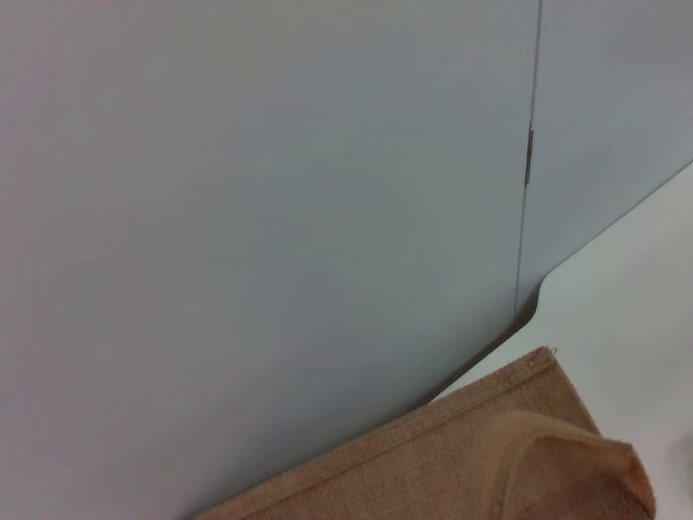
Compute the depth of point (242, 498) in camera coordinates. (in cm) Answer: 41.1cm
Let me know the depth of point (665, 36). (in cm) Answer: 50.2cm
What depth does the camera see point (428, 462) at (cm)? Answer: 42.2cm
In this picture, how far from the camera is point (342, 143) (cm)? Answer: 36.0cm
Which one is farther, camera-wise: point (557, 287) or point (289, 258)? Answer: point (557, 287)
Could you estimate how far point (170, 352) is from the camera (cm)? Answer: 36.4cm
